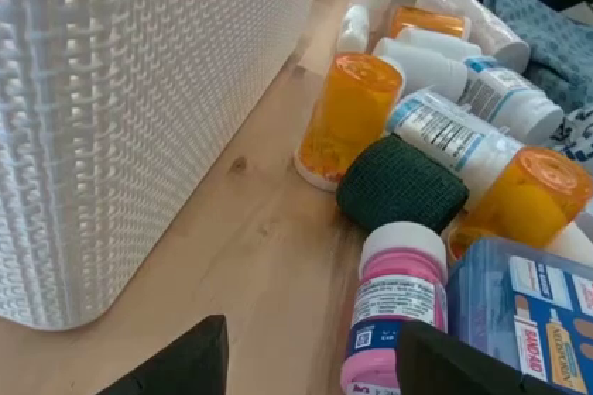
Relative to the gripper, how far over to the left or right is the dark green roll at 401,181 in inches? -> Right 2.2 inches
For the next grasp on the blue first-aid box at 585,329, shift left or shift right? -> Right
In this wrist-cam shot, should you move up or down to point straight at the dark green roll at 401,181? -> Up
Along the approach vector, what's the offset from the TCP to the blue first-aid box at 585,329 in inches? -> 2.4 inches
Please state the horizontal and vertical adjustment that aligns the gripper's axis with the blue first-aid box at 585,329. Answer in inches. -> Right 4.5 inches, down 1.3 inches
